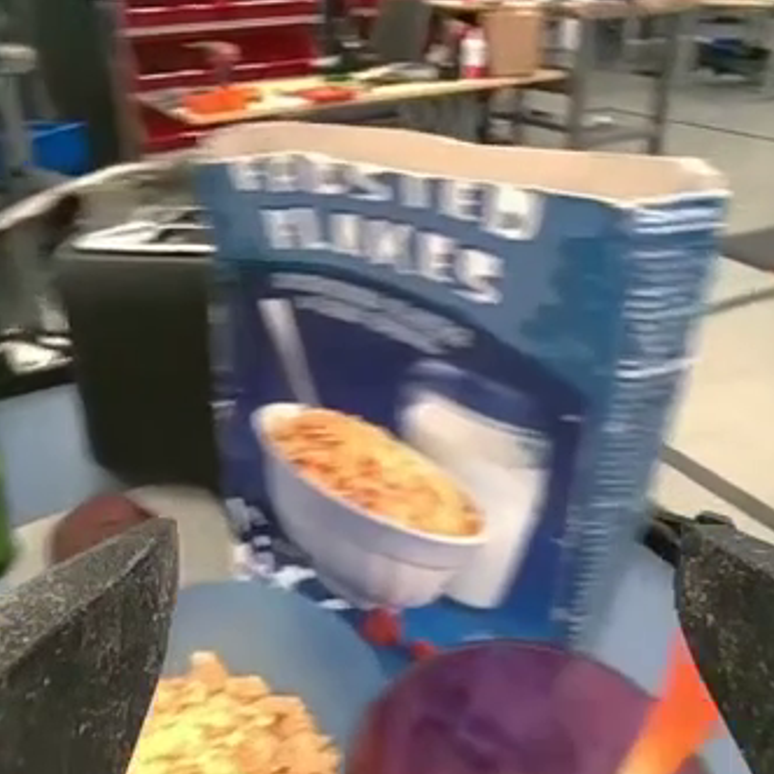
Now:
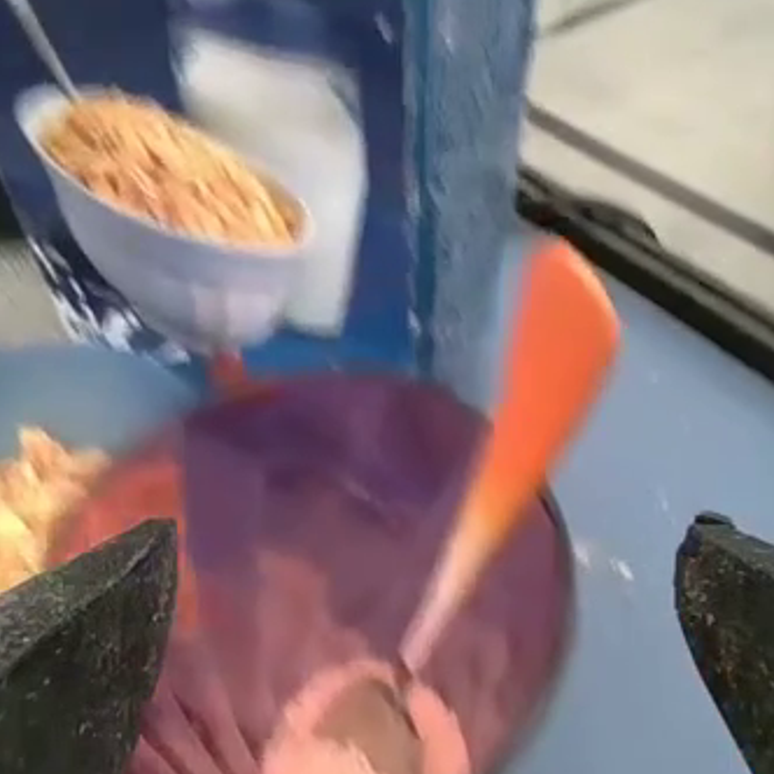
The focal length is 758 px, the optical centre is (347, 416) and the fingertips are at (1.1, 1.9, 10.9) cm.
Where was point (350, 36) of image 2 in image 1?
[546, 418]
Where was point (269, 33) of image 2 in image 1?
[481, 403]
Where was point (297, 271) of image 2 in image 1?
[467, 557]
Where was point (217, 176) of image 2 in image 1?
[418, 480]
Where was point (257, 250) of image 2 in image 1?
[438, 537]
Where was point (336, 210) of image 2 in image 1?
[510, 520]
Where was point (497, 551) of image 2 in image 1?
out of view
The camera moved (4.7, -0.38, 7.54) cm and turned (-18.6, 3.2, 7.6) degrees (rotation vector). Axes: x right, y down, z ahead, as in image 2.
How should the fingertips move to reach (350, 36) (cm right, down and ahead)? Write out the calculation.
In image 1: (546, 418)
Lens distortion: small
With the camera's turn undone = (546, 418) rotated by (18.6, -3.2, -7.6) degrees = (493, 140)
Parallax in x = 493 - 350 = 143 px
Pixels from centre = 493 - 347 = 146 px
Depth = (focal length * move right - pixels from centre * move ahead) / parallax = (758 * 4.7 - 146 * 7.54) / 143 = (3562.6 - 1100.84) / 143 = 2461.76 / 143 = 17.2 cm
Right of the camera = (x - centre x) * depth / focal length = (350 - 347) * 17.2 / 758 = 0.1 cm
Down from the camera = (y - centre y) * depth / focal length = (36 - 416) * 17.2 / 758 = -8.6 cm
From the fingertips = (right, down, depth) - fingertips = (0.1, -8.6, 17.2) - (1.1, 1.9, 10.9) = (-1.0, -10.5, 6.3) cm
Between the fingers? no
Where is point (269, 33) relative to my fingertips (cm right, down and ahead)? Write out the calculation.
In image 1: (481, 403)
Lens distortion: small
With the camera's turn undone = (481, 403) rotated by (18.6, -3.2, -7.6) degrees = (425, 132)
Parallax in x = 425 - 269 = 156 px
Pixels from centre = 425 - 347 = 78 px
Depth = (focal length * move right - pixels from centre * move ahead) / parallax = (758 * 4.7 - 78 * 7.54) / 156 = (3562.6 - 588.12) / 156 = 2974.48 / 156 = 19.1 cm
Right of the camera = (x - centre x) * depth / focal length = (269 - 347) * 19.1 / 758 = -2.0 cm
Down from the camera = (y - centre y) * depth / focal length = (33 - 416) * 19.1 / 758 = -9.7 cm
From the fingertips = (right, down, depth) - fingertips = (-2.0, -9.7, 19.1) - (1.1, 1.9, 10.9) = (-3.1, -11.6, 8.2) cm
Between the fingers? no
